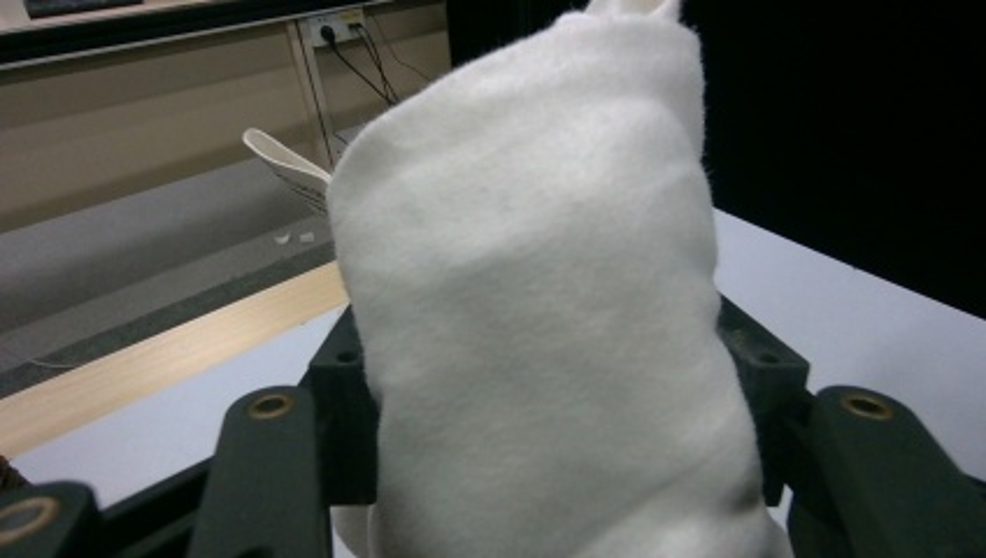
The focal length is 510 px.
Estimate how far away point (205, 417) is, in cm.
34.6
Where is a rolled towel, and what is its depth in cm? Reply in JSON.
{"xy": [536, 315], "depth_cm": 5.9}
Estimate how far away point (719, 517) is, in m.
0.06
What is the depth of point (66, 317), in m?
1.56
